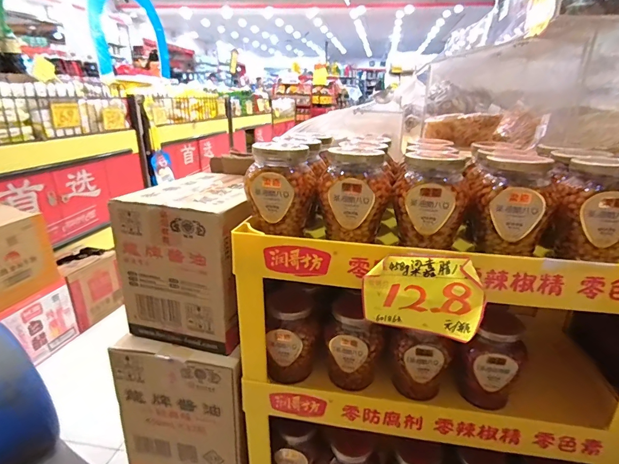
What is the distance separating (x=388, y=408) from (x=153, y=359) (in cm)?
35.1

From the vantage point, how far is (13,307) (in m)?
1.23

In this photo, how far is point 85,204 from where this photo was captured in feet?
5.75

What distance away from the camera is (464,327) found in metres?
0.41

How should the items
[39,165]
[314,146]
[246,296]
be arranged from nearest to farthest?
1. [246,296]
2. [314,146]
3. [39,165]

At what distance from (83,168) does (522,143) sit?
178.0 cm

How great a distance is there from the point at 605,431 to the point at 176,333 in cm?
60.0

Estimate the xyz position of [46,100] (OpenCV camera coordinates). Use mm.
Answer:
(-1041, -523, 1509)

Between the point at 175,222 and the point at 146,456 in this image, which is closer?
the point at 175,222

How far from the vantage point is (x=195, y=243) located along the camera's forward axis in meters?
0.50

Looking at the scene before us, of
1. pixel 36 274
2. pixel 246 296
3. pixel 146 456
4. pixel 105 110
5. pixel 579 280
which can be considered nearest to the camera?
pixel 579 280

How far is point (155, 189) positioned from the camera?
1.883 ft

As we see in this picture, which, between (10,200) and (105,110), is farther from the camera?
(105,110)

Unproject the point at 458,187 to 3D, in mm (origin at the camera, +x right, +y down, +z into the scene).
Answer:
(177, -53, 427)

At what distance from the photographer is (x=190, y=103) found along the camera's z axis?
251.4 cm

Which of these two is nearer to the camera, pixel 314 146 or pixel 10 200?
pixel 314 146

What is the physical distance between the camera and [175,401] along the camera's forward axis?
1.878ft

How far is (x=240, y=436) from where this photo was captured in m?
0.58

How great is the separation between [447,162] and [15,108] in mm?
1625

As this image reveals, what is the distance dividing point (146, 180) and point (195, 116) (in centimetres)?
71.2

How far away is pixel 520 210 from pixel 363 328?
257mm

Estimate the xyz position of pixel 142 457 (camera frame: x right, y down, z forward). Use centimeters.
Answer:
(-28.2, 38.3, 63.0)

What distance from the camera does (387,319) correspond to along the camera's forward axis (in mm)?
445
